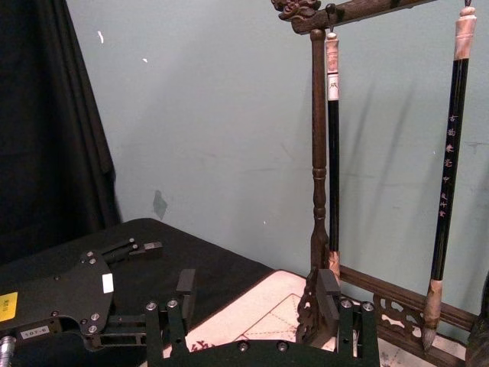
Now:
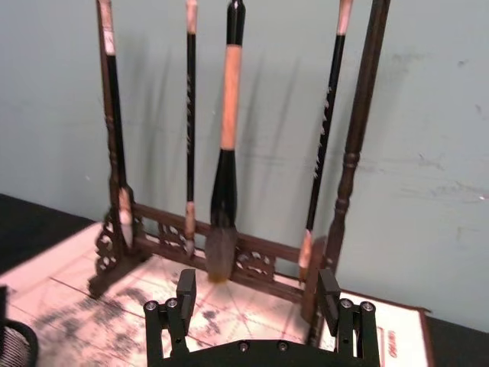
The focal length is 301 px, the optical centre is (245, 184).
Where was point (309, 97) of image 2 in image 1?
out of view
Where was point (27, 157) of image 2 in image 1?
[209, 200]
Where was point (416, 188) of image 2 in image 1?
out of view
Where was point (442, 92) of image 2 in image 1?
out of view
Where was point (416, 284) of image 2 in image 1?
out of view
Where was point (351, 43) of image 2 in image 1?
out of view
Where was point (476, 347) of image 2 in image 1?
out of view
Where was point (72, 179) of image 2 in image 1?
[250, 223]
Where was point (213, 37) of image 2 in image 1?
[439, 61]
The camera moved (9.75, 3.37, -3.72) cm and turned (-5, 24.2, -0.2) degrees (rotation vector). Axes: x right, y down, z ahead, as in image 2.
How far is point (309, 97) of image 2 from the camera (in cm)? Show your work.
Same point in image 1: out of view, so can't triangulate
Depth ≈ 34.9 cm
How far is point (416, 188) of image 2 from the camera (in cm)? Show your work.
Same point in image 1: out of view, so can't triangulate
Depth ≈ 33.7 cm
